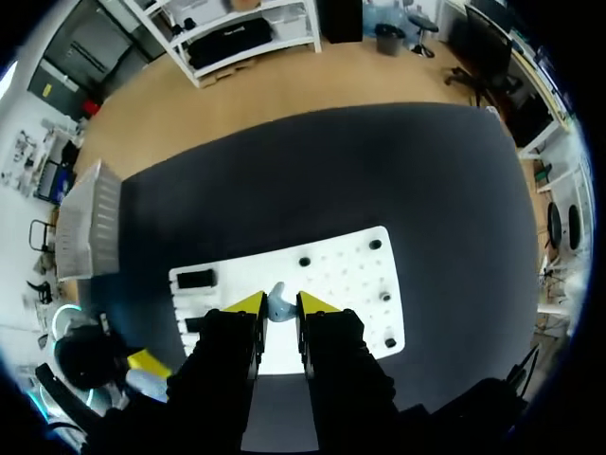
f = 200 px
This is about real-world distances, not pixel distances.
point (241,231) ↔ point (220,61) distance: 180.1 centimeters
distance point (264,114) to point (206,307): 128.1 centimeters
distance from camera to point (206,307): 23.3 centimeters
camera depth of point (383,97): 107.4 centimeters
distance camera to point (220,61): 124.4 centimeters
